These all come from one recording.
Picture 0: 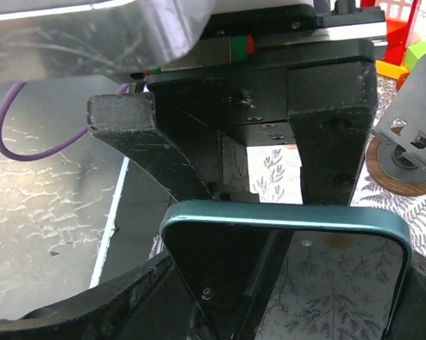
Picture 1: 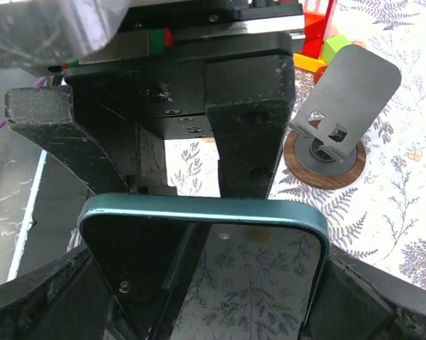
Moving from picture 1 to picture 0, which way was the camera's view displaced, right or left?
left

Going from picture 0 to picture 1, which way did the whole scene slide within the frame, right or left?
left

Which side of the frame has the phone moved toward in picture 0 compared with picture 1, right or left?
right

